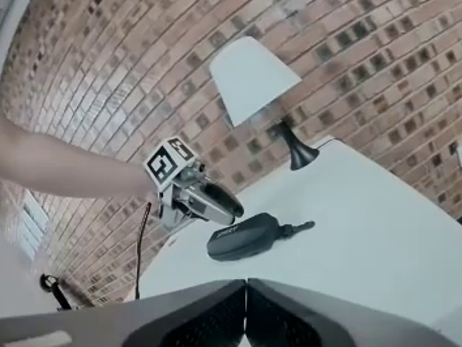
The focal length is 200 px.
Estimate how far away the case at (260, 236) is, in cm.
33.1
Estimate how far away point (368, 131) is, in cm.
59.3
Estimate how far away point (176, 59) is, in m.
0.60
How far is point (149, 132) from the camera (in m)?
0.72
